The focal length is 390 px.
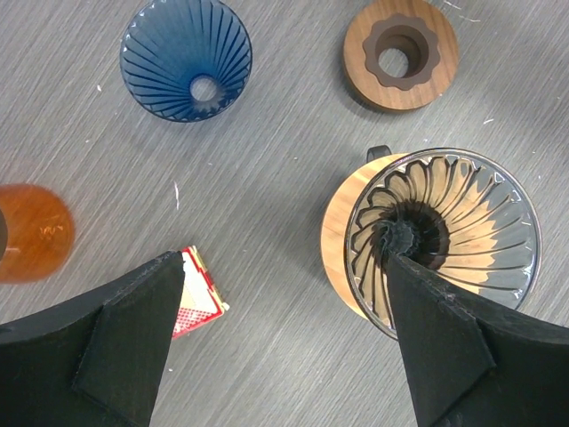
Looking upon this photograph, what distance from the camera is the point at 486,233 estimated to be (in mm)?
233

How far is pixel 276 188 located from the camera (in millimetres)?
354

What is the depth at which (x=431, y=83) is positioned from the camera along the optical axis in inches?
12.93

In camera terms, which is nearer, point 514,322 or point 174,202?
point 514,322

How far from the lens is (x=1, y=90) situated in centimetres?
35.8

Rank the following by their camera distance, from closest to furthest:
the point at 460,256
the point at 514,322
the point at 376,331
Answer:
the point at 514,322 → the point at 460,256 → the point at 376,331

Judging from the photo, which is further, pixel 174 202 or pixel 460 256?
pixel 174 202

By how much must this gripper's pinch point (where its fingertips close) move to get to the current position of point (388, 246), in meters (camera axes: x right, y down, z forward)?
(0.073, 0.004, 0.116)

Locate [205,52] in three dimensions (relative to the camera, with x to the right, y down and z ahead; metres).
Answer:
(-0.066, -0.135, 0.322)

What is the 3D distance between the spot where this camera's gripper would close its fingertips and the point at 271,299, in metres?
0.212

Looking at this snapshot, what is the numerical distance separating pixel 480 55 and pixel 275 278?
0.928ft

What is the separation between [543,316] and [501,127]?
0.590ft

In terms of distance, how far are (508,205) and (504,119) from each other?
18.1cm

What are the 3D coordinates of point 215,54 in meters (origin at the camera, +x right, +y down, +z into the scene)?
(-0.057, -0.132, 0.321)

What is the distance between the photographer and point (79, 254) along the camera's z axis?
1.163ft

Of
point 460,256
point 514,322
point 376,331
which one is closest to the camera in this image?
point 514,322

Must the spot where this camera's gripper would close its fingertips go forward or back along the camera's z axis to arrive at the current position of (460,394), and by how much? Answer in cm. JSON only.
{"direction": "back", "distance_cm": 6.4}

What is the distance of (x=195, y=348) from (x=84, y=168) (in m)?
0.195

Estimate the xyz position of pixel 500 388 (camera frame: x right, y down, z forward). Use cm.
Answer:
(3.9, 3.2, 6.9)

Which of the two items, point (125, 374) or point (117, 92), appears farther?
point (117, 92)

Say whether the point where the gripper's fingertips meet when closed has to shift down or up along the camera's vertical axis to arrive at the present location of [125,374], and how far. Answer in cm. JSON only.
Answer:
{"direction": "down", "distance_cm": 2.3}

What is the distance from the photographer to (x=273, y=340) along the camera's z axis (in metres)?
0.351

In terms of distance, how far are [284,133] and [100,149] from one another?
0.560ft

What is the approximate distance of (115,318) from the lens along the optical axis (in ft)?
0.301

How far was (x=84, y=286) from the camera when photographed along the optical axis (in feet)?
1.160

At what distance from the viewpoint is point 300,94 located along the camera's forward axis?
1.167ft
